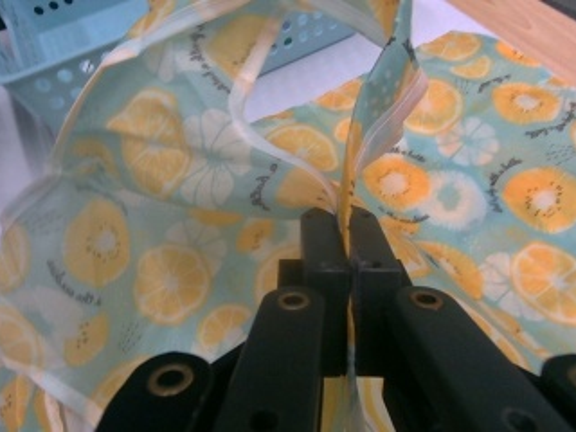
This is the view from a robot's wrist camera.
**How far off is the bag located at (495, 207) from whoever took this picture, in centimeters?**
It's 24.5 cm away.

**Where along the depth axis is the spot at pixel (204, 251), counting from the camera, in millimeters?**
I'd estimate 251 mm.

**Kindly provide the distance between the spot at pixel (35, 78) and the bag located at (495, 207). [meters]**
The distance is about 0.301 m.

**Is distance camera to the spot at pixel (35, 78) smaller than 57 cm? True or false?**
True

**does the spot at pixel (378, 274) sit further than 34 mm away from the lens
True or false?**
True

